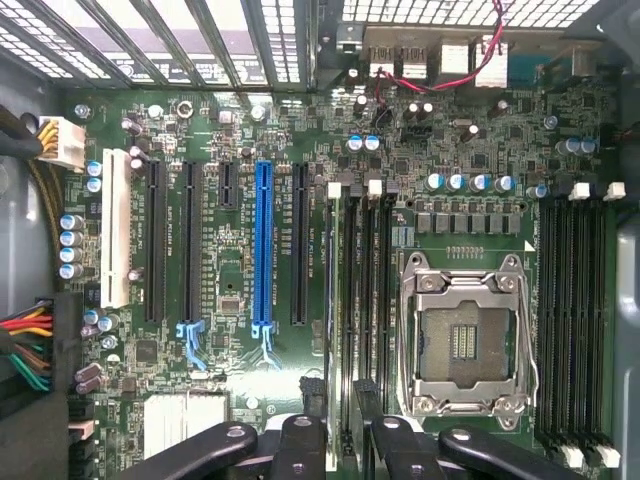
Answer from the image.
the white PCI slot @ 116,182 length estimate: 8.4 centimetres
